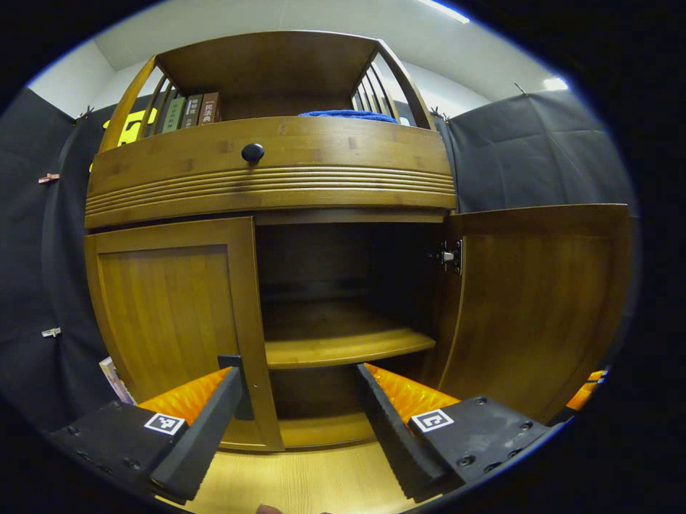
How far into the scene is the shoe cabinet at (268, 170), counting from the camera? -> about 25.7 cm
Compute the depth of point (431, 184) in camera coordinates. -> about 30.4 cm
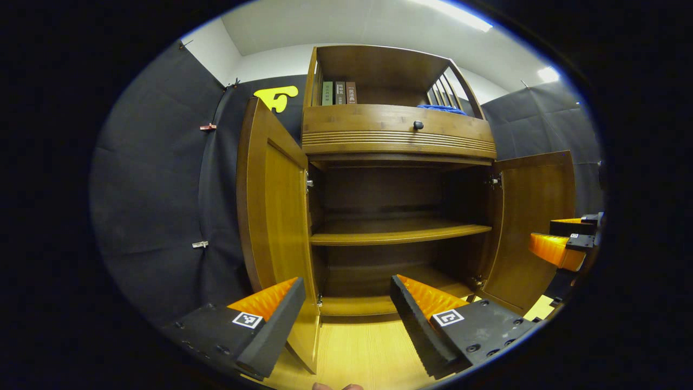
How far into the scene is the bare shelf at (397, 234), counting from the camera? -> about 43.6 cm
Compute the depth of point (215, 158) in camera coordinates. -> about 75.2 cm
